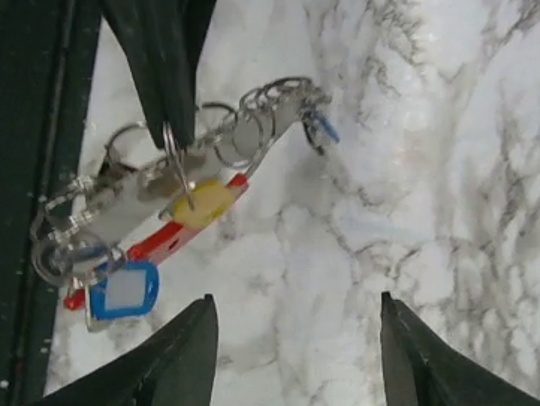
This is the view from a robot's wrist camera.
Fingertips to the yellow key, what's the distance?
Around 8.6 centimetres, I'd say.

